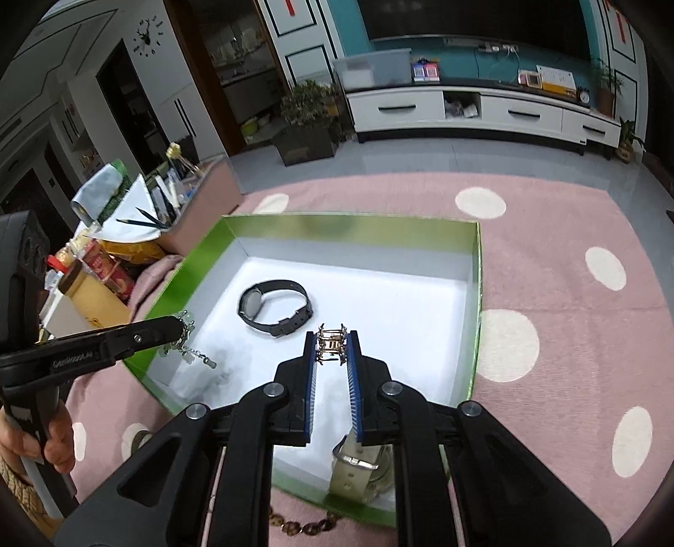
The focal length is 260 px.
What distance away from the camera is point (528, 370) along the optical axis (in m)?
0.154

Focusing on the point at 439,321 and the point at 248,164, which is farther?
the point at 248,164

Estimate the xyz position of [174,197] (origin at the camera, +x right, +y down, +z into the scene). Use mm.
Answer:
(-267, -127, 363)

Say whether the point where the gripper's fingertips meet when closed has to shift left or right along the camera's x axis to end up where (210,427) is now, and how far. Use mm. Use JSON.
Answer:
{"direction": "left", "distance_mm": 39}

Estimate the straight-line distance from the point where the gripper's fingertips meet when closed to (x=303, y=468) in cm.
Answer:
11.5

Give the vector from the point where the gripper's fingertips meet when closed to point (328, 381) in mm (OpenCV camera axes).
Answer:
(-5, 52, 70)

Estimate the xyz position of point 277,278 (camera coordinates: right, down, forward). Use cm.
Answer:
(-6.5, 0.6, 29.5)

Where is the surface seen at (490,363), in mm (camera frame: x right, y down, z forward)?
(125, 72, 170)

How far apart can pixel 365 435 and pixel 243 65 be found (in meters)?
4.393

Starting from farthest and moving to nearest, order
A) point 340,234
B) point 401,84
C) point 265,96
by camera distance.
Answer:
point 265,96
point 401,84
point 340,234

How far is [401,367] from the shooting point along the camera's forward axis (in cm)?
19.1

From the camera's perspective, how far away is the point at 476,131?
129.4 centimetres

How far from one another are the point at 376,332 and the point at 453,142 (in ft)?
5.334

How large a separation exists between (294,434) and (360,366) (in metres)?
0.038

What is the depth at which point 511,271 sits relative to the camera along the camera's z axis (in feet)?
0.715

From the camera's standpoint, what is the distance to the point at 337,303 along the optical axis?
250 mm

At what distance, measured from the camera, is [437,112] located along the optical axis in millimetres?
1273

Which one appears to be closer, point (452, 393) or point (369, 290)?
point (452, 393)

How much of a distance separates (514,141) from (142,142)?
171.51 inches

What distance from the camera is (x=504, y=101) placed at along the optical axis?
1.035 m

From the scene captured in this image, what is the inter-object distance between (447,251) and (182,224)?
37.9cm

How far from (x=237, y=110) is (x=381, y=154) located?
80.56 inches

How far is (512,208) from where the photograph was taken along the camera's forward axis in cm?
27.3

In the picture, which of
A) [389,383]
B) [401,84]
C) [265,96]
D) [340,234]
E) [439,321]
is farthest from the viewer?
[265,96]

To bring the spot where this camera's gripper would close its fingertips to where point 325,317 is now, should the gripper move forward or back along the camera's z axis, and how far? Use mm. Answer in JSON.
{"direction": "forward", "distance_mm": 114}

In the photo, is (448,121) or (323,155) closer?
(448,121)

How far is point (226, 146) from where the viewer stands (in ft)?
7.480
